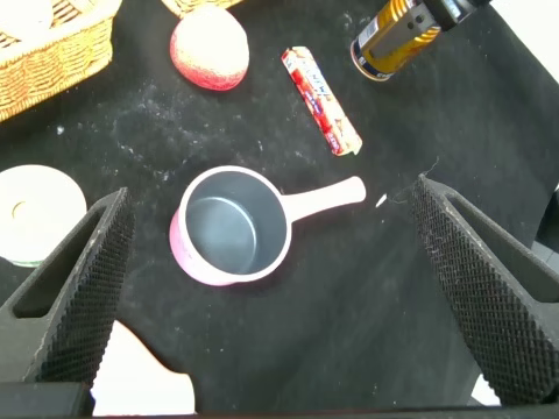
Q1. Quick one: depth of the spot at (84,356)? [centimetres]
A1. 7.9 centimetres

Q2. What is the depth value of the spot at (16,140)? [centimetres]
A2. 26.8 centimetres

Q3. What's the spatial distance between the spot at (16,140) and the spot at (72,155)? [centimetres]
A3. 4.1 centimetres

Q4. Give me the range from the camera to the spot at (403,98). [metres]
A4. 0.492 metres

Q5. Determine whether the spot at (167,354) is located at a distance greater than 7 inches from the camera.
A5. yes

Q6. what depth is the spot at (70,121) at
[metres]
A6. 0.291 metres

